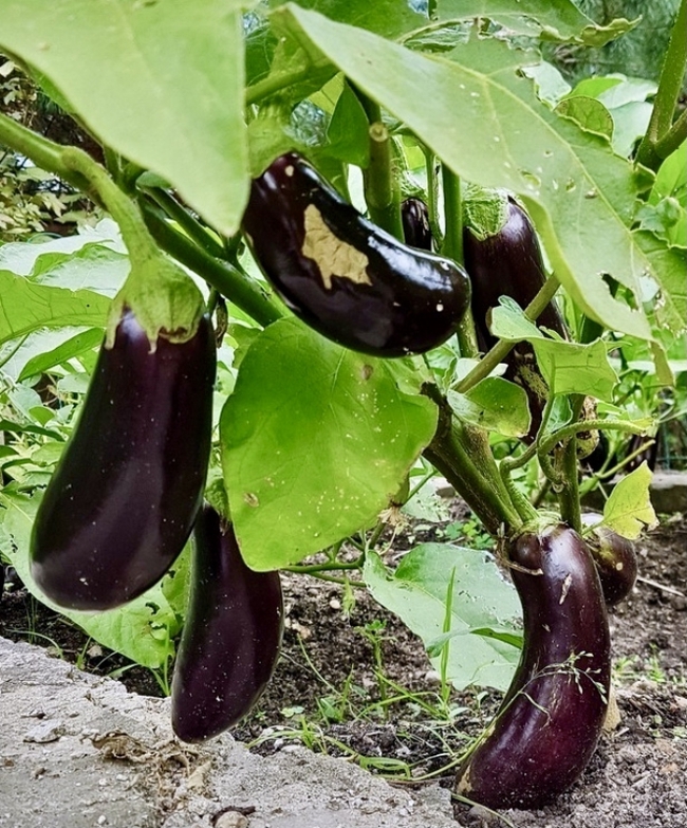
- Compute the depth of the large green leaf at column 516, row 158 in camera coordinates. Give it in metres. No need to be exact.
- Approximately 0.63 metres
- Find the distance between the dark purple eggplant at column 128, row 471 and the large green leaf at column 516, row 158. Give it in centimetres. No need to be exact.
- Approximately 26 centimetres
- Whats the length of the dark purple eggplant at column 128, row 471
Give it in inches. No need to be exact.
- Approximately 7 inches
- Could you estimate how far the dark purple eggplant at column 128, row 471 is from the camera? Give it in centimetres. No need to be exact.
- Approximately 71 centimetres
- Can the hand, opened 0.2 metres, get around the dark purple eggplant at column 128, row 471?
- Yes
